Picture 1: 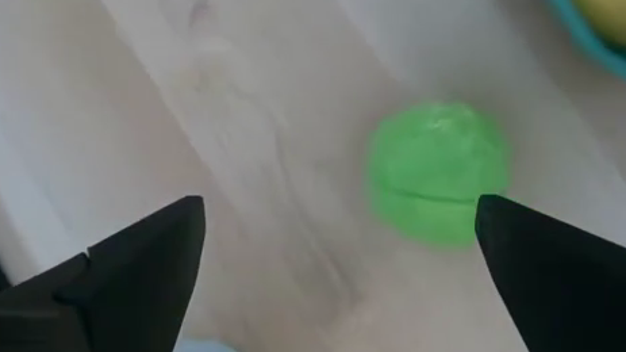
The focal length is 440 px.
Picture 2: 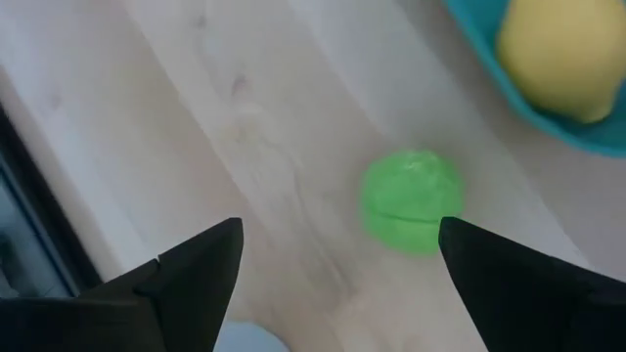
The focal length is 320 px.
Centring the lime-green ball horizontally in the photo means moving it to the left.
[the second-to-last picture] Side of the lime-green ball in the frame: right.
